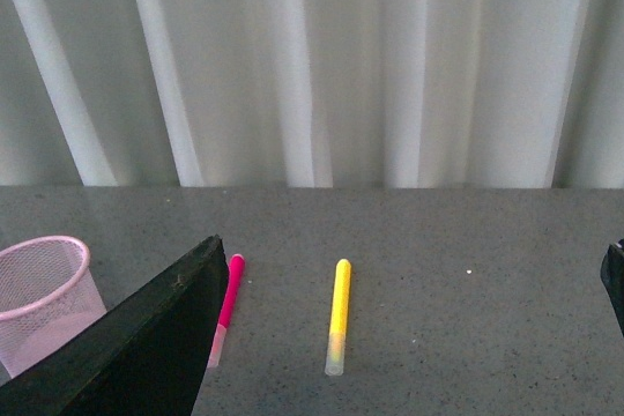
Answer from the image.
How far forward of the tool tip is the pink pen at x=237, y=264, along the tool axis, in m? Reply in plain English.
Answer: 0.296 m.
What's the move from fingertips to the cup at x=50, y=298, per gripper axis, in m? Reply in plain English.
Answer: You'd move 0.244 m to the left, 0.194 m down and 0.159 m forward.
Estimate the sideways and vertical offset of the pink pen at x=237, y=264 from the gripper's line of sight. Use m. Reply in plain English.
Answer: Shift 0.155 m to the left and 0.291 m down.
